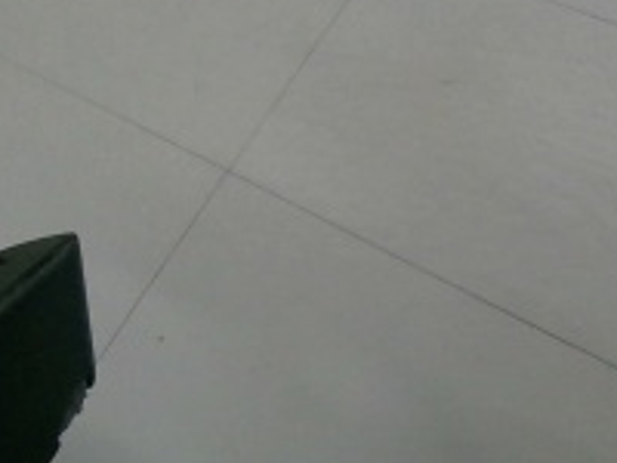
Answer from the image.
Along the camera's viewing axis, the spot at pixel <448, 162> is 18.2 centimetres out.
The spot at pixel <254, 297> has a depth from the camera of 17.7 centimetres.
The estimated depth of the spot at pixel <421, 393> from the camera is 16.1 centimetres.
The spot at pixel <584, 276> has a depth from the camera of 16.4 centimetres.
